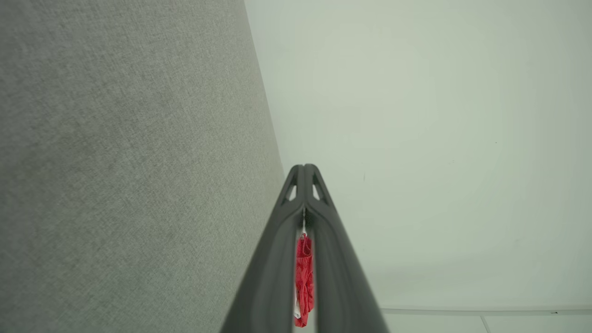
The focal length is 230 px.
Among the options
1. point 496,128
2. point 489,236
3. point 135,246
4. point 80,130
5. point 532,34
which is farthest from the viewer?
point 489,236

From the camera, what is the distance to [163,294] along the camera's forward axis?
0.544 feet

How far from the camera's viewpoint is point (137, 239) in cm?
14.3

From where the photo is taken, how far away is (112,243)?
0.128m

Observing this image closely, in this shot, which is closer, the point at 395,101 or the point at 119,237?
the point at 119,237

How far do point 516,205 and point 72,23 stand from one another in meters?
1.003

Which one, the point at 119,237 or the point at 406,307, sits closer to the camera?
the point at 119,237

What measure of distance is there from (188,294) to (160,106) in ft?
0.525

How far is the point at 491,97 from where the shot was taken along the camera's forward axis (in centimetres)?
51.9

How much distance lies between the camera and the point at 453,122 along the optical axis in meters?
0.570

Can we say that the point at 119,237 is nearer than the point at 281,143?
Yes

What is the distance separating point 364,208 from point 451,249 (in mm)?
382

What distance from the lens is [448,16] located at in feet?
1.445

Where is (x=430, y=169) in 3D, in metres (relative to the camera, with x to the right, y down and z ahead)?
(0.394, 0.034, 0.659)

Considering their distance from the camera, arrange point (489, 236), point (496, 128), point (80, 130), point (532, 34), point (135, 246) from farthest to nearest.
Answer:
point (489, 236) → point (496, 128) → point (532, 34) → point (135, 246) → point (80, 130)

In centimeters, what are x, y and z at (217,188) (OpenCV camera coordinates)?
(-8.1, 3.1, 22.7)

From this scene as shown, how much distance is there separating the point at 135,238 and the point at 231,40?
23.7 centimetres

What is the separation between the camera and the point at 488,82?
50.0 cm

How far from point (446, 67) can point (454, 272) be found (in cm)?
83.1

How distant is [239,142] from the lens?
11.01 inches

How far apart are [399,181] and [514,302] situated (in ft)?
2.919

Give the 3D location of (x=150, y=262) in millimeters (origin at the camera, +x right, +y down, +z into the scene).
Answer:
(-103, 74, 153)

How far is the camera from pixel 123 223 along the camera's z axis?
13.4cm
